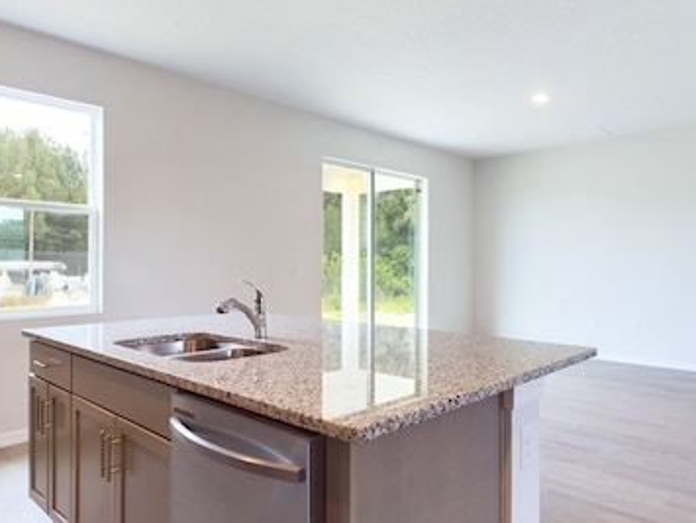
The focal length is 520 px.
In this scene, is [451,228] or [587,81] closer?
[587,81]

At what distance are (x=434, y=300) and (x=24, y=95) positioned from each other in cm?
488

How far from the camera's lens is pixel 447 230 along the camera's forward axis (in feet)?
23.8

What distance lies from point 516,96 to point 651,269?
2823 millimetres

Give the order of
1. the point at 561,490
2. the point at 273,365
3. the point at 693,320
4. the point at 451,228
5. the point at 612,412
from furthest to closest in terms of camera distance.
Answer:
the point at 451,228 > the point at 693,320 > the point at 612,412 > the point at 561,490 > the point at 273,365

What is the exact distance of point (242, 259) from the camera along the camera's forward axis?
495 cm

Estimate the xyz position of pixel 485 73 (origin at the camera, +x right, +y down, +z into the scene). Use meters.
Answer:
(1.12, -1.51, 4.05)

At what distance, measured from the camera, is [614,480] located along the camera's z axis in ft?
9.14

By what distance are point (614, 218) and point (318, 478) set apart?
5.99 meters

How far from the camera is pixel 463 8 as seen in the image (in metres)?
3.02

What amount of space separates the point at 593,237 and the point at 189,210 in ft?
15.4

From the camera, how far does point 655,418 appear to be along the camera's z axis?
3.80 meters

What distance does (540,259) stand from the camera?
6.81 meters

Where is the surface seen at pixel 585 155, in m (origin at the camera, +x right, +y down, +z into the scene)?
(3.06, -1.36, 6.28)

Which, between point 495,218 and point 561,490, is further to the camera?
point 495,218

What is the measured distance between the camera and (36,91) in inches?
153

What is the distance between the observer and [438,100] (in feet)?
15.8

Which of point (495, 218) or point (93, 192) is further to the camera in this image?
point (495, 218)

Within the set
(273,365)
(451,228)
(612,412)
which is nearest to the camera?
(273,365)

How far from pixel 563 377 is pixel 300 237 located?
3.05 meters

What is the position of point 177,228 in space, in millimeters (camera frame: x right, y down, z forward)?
(-1330, -278, 4515)

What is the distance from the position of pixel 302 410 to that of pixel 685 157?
235 inches

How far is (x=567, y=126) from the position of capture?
5498mm
